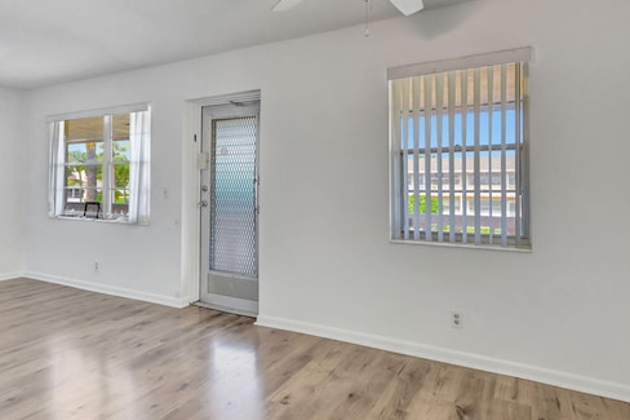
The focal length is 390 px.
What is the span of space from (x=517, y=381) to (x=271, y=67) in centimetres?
298

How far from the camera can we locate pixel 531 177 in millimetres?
2398

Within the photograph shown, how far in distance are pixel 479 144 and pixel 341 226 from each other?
1.19m

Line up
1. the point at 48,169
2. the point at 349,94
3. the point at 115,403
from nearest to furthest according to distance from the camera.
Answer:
the point at 115,403 → the point at 349,94 → the point at 48,169

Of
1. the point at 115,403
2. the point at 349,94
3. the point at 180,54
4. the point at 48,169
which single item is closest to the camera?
the point at 115,403

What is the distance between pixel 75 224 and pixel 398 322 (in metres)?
4.04

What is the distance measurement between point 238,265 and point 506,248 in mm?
2476

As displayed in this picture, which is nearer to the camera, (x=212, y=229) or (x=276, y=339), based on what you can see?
(x=276, y=339)

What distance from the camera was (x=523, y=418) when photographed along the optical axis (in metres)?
2.09

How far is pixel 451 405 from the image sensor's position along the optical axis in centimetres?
222

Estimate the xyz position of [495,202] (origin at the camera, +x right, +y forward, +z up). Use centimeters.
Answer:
(119, 251, 5)

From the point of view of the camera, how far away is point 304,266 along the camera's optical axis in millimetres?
3283

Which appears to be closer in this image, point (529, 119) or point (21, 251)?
point (529, 119)

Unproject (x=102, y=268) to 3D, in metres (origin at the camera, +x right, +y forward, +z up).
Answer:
(-2.40, 4.57, -0.65)

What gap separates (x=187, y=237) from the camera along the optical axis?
4025 mm

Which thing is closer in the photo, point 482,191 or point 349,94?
point 482,191

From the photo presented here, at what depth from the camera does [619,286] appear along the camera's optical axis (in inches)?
86.7

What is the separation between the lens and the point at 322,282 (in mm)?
3204

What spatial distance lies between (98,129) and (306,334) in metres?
3.45

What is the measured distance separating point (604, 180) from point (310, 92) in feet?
7.03

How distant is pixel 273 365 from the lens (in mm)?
2750

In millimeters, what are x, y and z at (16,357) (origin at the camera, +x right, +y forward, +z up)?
(-2111, 2919, -1034)

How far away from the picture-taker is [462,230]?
104 inches
